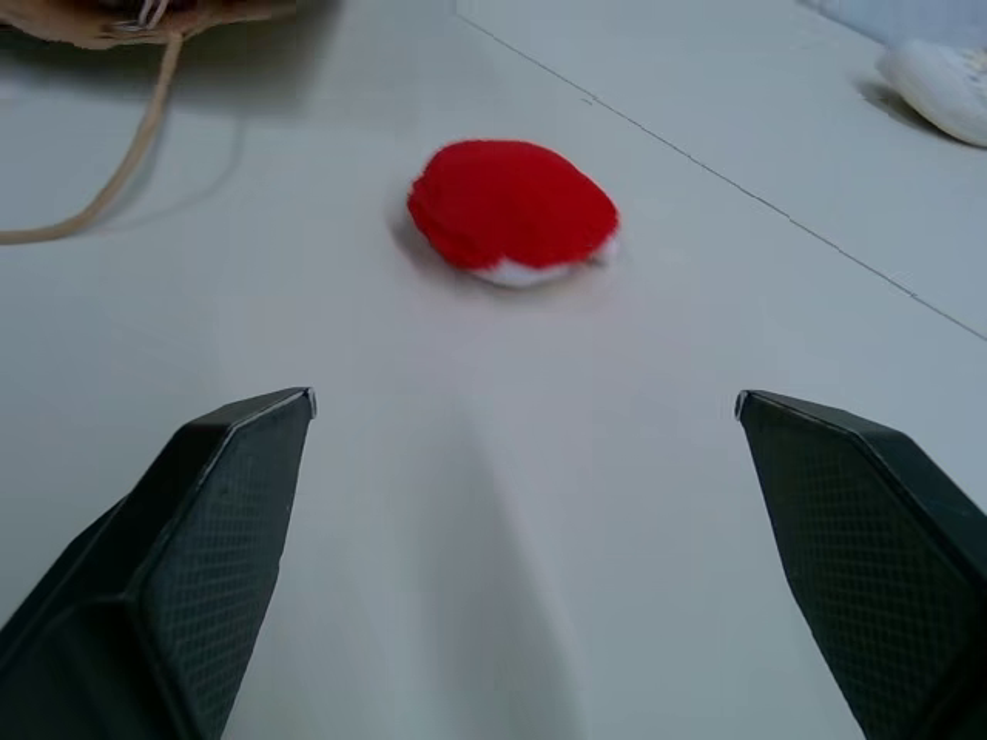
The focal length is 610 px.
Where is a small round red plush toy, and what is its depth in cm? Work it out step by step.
Position in the image: (505, 208)
Edge pixels: (410, 213), (617, 213)
Apparent size = 617 - 410 = 207 px
True size ≈ 7.6 cm
Distance from the camera = focal length * true size / apparent size = 610 * 7.6 / 207 = 22.4 cm
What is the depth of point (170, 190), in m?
0.207
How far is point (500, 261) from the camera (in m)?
0.205
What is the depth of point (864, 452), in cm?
6.9
